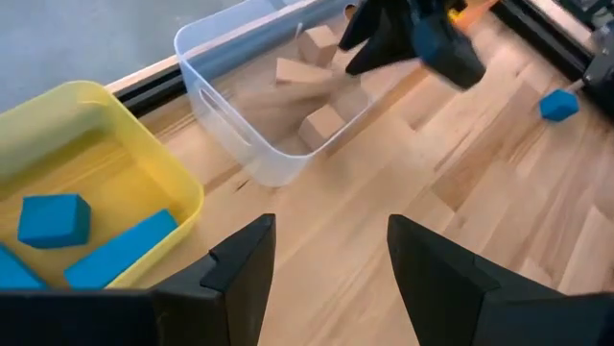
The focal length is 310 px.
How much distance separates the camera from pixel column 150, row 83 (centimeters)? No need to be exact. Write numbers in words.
Twenty-seven centimetres
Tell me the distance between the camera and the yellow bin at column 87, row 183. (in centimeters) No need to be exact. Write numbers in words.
Twenty-four centimetres
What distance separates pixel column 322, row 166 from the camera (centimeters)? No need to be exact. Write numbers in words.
Thirty-one centimetres
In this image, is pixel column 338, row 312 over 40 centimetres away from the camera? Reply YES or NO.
NO
